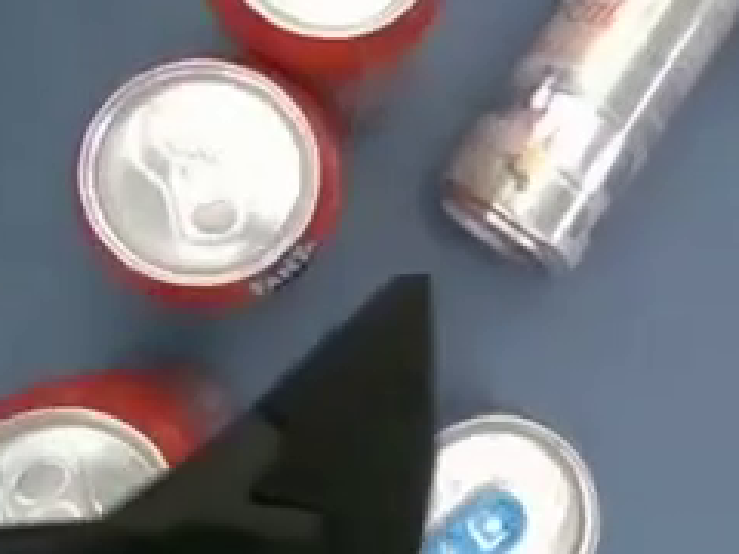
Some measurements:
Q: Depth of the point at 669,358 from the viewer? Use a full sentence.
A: The z-distance from the camera to the point at 669,358 is 365 millimetres.
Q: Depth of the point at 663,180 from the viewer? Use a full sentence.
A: The z-distance from the camera to the point at 663,180 is 372 millimetres.
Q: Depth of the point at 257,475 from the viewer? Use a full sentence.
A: The z-distance from the camera to the point at 257,475 is 66 millimetres.
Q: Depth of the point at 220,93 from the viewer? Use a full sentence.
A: The z-distance from the camera to the point at 220,93 is 245 millimetres.
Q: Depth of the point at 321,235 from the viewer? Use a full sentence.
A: The z-distance from the camera to the point at 321,235 is 249 millimetres.
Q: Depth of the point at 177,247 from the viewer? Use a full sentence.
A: The z-distance from the camera to the point at 177,247 is 241 millimetres.
